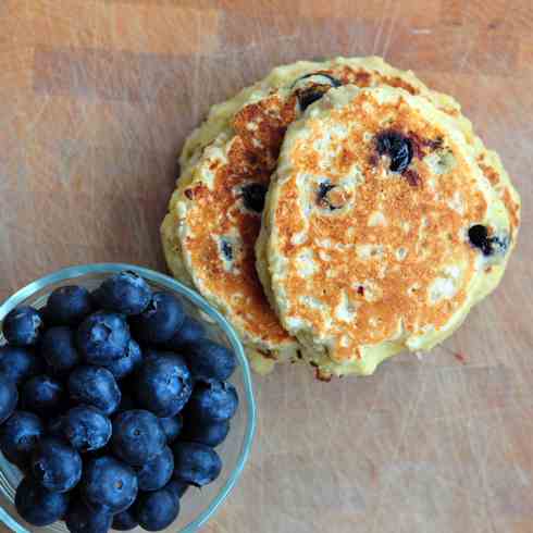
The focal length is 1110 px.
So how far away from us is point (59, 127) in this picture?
33.2cm
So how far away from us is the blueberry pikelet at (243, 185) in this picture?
31.2cm
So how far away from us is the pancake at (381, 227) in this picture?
30.6cm
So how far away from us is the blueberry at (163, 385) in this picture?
27.3cm
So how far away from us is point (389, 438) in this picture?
33.7cm
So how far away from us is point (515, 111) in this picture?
34.5cm
